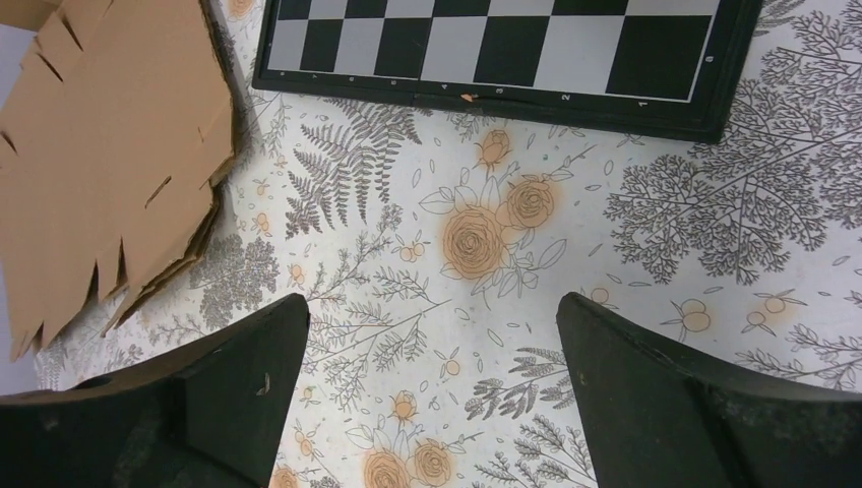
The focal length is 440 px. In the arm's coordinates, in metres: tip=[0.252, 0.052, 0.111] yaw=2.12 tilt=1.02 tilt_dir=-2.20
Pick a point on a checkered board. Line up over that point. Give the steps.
Checkered board: pixel (569, 61)
Where the gripper would land: (540, 286)
Offset right in the image ≈ 0.025 m
Offset up in the image ≈ 0.110 m
Image right, in the arm's axes = (cos(yaw), sin(yaw)) = (cos(2.12), sin(2.12)) = (-0.522, 0.853)
Image up, in the arm's axes = (-sin(yaw), cos(yaw)) = (-0.853, -0.522)
Move = offset right * image right + offset up * image up = 0.025 * (-0.522, 0.853) + 0.110 * (-0.853, -0.522) = (-0.107, -0.036) m
Target = tip + move = (0.252, 0.052) + (-0.107, -0.036) = (0.145, 0.016) m
Distance to move = sqrt((-0.107)^2 + (-0.036)^2) = 0.113 m
Lined up before the move (within 0.02 m)? 0.113 >= 0.02, so no
